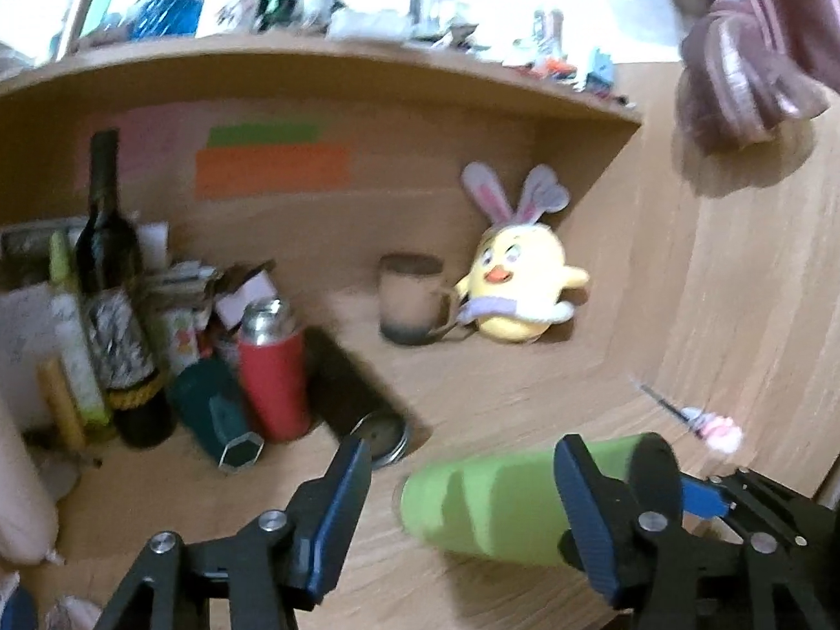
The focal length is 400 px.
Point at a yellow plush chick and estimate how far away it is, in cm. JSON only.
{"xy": [519, 274], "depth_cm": 54.7}
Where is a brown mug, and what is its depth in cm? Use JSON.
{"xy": [411, 288], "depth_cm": 51.8}
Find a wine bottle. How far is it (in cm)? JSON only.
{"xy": [125, 341], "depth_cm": 24.9}
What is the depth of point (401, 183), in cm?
53.8
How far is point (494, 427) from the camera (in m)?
0.41
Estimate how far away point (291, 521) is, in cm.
7.5
